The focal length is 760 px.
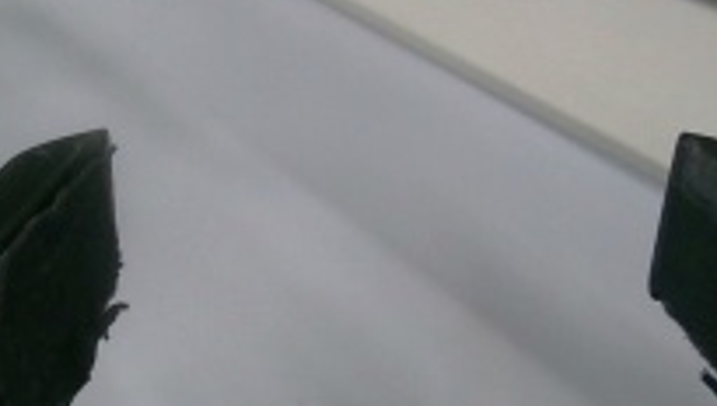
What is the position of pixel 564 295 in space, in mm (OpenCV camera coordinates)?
(65, 29, 249)

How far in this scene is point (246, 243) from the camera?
0.269 meters

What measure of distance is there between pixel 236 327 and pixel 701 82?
0.187 meters

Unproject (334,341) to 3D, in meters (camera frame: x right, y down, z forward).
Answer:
(-0.008, 0.043, 0.245)

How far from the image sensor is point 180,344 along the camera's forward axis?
0.248 meters

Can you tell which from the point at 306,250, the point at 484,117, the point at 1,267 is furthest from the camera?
the point at 484,117

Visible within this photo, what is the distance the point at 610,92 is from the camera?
28.2 cm

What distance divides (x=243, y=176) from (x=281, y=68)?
6.0 centimetres

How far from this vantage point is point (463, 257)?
26.0cm

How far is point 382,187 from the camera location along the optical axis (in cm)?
28.0

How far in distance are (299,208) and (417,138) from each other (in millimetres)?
54

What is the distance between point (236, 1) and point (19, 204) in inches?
11.67

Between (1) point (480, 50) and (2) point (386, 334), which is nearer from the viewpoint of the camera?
(2) point (386, 334)

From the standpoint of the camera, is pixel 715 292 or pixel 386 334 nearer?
pixel 715 292

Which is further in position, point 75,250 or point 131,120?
point 131,120

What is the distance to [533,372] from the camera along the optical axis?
234 millimetres

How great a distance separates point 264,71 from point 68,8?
115 millimetres

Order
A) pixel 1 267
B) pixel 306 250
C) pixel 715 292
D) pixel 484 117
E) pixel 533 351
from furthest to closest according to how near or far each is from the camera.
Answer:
pixel 484 117
pixel 306 250
pixel 533 351
pixel 715 292
pixel 1 267

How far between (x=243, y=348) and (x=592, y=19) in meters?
0.187

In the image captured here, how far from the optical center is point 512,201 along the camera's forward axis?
0.272 meters

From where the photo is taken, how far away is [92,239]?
0.270 ft

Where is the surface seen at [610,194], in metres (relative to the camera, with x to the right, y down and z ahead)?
(0.087, -0.003, 0.270)

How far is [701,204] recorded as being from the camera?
0.291 ft
